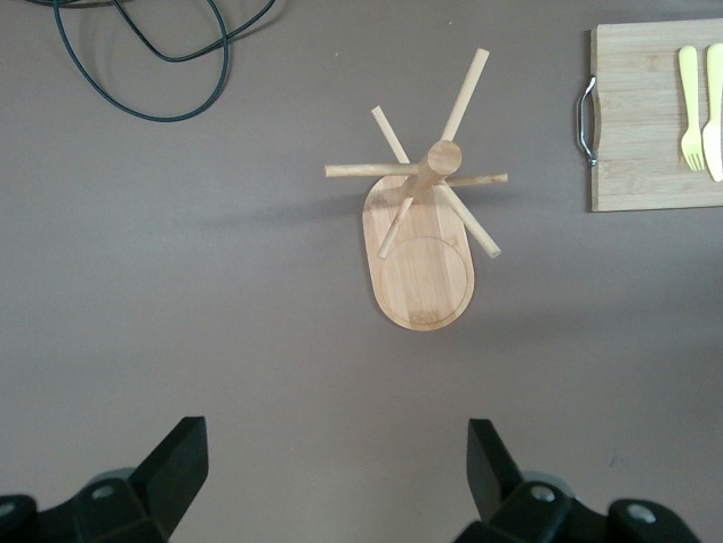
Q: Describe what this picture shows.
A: A wooden stand with several pegs sits on a grey surface, with a cable at the top left, a wooden board holding a pale yellow fork and knife at the right, and black gripper parts at the bottom.
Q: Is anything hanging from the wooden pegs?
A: No, the pegs are all empty.
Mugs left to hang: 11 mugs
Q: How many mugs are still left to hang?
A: 11 mugs
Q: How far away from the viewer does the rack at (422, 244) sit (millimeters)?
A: Roughly 596 mm.
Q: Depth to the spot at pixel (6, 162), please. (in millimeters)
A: Maybe 599 mm.
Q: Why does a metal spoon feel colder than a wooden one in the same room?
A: Metal conducts heat away from your hand faster than wood does.
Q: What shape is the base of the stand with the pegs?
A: It is a long oval with rounded ends.
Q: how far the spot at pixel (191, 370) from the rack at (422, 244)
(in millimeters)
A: ~367 mm
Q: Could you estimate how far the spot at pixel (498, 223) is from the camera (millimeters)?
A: 605 mm.
